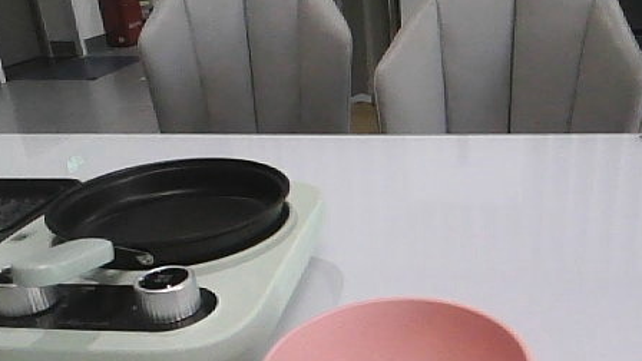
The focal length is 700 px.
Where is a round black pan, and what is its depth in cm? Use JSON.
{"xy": [191, 209], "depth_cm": 53.8}
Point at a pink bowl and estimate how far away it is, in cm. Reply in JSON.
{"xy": [399, 345], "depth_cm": 39.3}
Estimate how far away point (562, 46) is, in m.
1.267
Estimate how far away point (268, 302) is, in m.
0.410
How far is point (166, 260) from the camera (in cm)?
43.9
